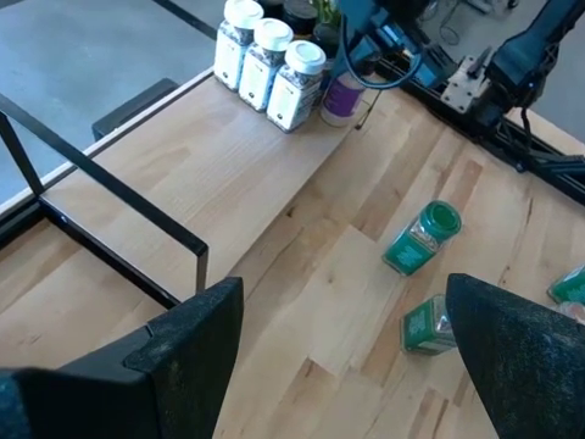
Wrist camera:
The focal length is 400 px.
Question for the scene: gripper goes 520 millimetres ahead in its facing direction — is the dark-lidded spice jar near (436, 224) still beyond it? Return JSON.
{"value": false}
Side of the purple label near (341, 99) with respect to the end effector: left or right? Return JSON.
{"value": "right"}
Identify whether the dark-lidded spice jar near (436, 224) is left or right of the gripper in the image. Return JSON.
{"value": "right"}
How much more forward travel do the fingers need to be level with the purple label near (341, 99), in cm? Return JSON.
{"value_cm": 44.1}
